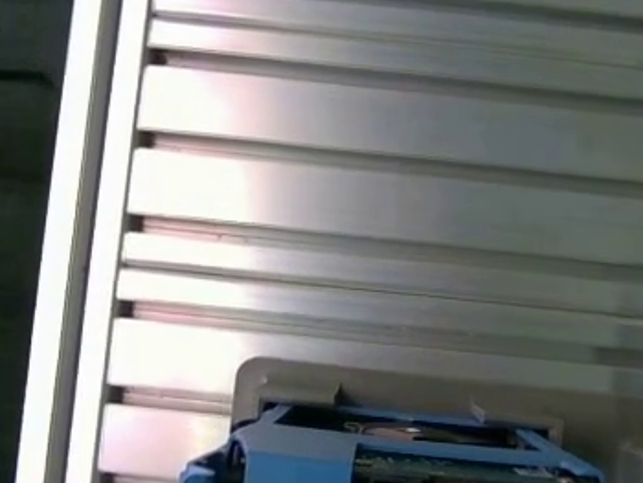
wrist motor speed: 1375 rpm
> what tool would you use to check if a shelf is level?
a spirit level
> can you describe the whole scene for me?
a shiny ribbed metal surface fills most of the view, with a bright metal edge and a dark area on the left. at the bottom there's a blue frame with what looks like a green circuit board in it, next to a grey-beige rounded piece.
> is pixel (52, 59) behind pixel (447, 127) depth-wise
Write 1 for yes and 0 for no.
1
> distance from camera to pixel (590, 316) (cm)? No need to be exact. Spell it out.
Thirty-three centimetres
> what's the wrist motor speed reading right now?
the wrist motor speed is 1375 rpm.
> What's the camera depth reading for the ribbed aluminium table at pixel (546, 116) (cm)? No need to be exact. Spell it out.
Thirty-four centimetres
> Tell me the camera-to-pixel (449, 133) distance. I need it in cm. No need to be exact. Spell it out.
Thirty-four centimetres
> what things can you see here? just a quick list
slatted metal surface, grey plastic piece, blue frame, circuit board
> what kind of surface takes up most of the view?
silvery metal with long grooves
